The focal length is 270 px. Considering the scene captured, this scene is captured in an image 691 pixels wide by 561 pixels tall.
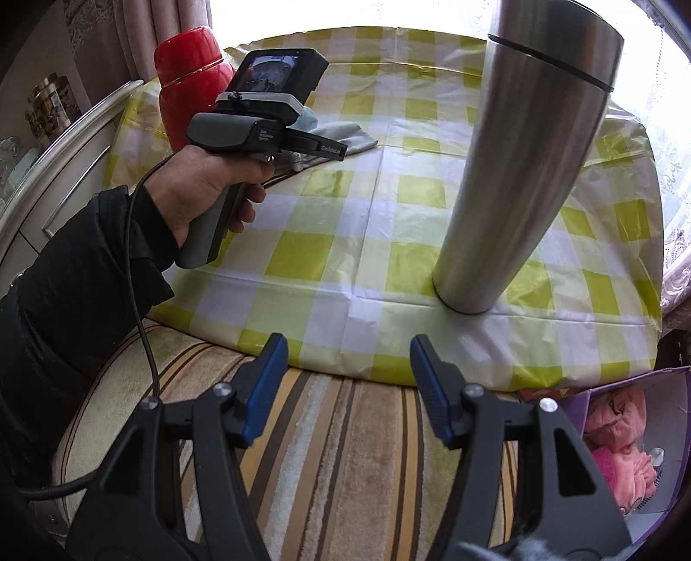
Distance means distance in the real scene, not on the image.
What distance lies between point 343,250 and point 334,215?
0.049 m

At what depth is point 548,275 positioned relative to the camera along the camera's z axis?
0.704 feet

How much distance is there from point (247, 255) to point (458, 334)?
0.689 feet

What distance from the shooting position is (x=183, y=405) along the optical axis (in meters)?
0.066

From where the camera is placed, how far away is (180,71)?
204 mm

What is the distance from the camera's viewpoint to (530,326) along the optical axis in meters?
0.189

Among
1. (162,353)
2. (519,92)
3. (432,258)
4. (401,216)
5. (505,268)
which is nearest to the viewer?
(519,92)

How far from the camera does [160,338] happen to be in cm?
19.0

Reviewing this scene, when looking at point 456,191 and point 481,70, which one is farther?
point 481,70

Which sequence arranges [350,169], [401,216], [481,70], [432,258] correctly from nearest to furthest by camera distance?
1. [432,258]
2. [401,216]
3. [350,169]
4. [481,70]

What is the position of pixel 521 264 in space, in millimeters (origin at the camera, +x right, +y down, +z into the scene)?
(111, -3, 147)

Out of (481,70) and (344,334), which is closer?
(344,334)

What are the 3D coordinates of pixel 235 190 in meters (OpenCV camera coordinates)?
(-0.093, -0.063, 0.196)

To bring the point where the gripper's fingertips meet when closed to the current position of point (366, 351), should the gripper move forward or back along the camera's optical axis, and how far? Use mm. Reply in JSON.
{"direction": "forward", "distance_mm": 63}

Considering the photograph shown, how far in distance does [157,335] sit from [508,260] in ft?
0.938

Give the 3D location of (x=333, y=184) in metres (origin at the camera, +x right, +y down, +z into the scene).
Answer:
(-0.019, -0.100, 0.306)

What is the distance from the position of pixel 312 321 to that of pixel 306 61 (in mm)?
218

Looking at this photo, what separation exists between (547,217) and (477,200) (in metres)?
0.042

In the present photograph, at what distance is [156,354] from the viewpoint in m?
0.169

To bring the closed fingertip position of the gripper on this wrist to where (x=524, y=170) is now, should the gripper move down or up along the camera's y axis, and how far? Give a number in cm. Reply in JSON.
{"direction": "up", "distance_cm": 8.1}

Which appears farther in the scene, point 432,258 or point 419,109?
point 419,109

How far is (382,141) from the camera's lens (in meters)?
0.359

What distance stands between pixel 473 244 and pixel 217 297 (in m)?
0.220

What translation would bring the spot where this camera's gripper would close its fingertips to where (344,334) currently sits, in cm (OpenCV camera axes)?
(-0.5, 1.5, 7.2)

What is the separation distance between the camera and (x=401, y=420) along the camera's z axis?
14.7 centimetres

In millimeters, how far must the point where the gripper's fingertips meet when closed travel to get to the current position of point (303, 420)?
66

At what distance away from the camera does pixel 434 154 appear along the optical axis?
1.100 ft
